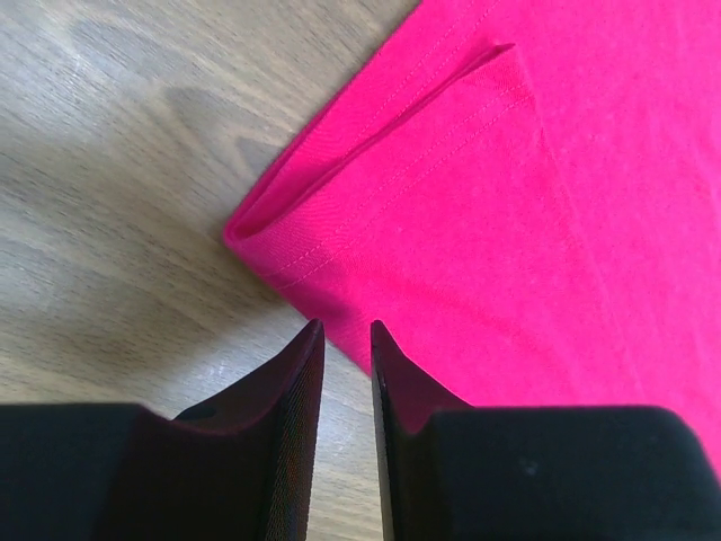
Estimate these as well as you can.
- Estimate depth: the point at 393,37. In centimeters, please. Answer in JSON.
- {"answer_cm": 15.2}
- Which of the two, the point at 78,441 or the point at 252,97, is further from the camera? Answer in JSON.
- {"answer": "point at 252,97"}
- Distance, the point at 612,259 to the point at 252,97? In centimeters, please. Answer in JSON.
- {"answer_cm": 20.3}
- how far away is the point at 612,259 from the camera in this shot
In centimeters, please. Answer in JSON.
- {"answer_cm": 23.8}
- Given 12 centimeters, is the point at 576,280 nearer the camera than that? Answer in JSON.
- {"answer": false}
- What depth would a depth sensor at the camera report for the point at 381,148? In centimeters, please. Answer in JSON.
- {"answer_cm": 15.8}
